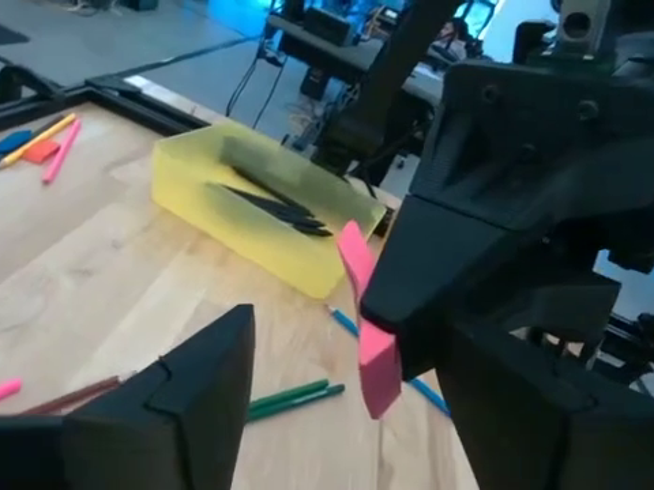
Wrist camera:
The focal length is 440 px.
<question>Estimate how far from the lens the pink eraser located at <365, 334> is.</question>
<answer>roughly 10.1 cm</answer>
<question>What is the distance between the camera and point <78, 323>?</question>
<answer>roughly 33.0 cm</answer>
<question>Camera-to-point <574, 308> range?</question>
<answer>roughly 13.6 cm</answer>
